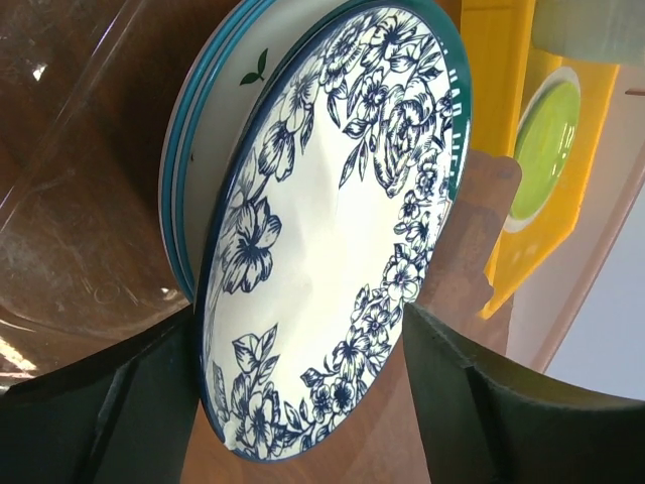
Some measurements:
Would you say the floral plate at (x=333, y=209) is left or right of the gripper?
Right.
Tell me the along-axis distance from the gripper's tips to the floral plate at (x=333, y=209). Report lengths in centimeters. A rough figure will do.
6 cm.
